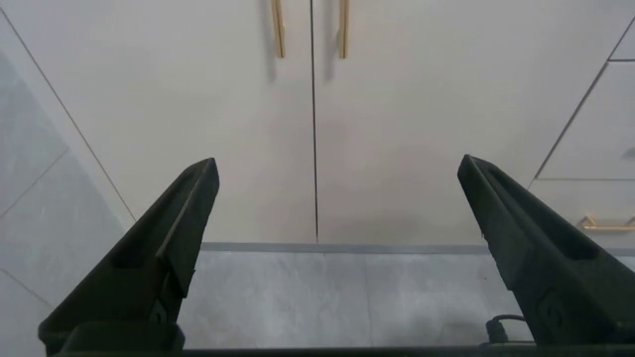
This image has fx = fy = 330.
closest between the point at column 70, row 98 and the point at column 205, row 282: the point at column 70, row 98
closest between the point at column 100, row 227 and the point at column 314, row 146: the point at column 314, row 146
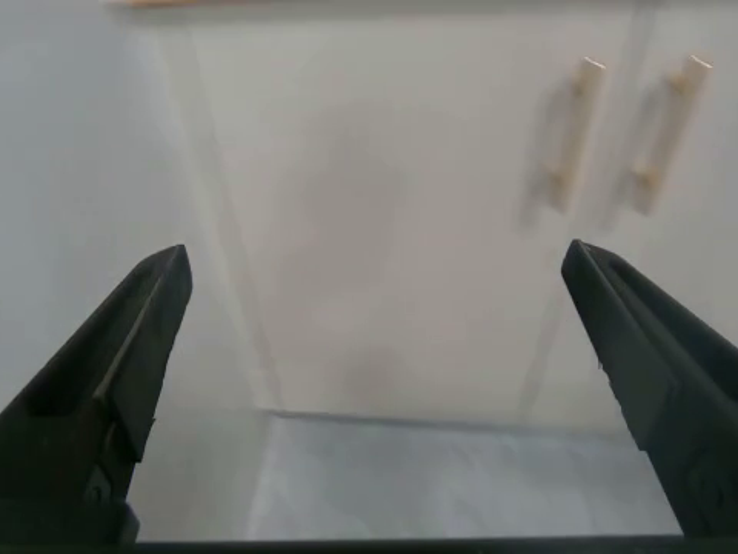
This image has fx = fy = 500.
closest between the point at column 477, row 490 and the point at column 535, row 56: the point at column 535, row 56
closest between the point at column 405, row 302 and the point at column 637, row 130: the point at column 637, row 130
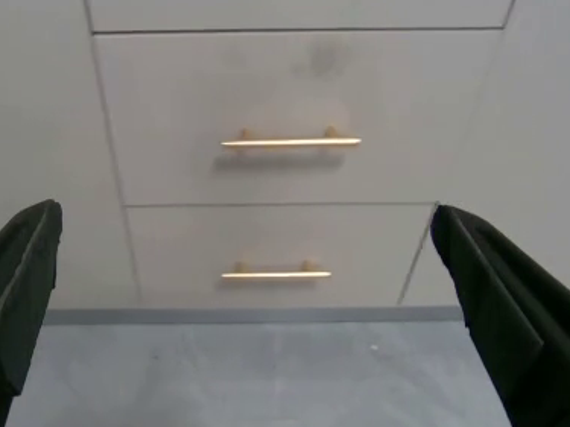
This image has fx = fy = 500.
closest between the point at column 196, row 272 and the point at column 291, row 177: the point at column 291, row 177
closest between the point at column 487, row 160 and the point at column 272, row 294: the point at column 487, row 160
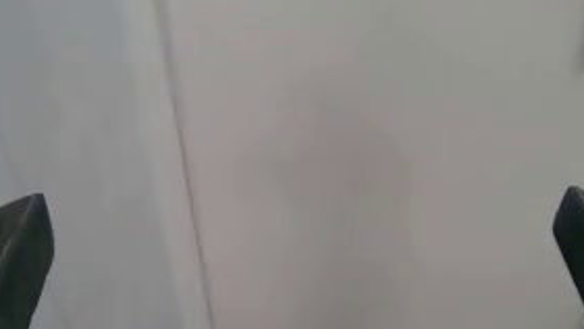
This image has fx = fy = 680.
closest between the point at column 84, row 238 and the point at column 370, row 317: the point at column 84, row 238
closest between the point at column 121, row 96 and the point at column 34, row 121: the point at column 34, row 121
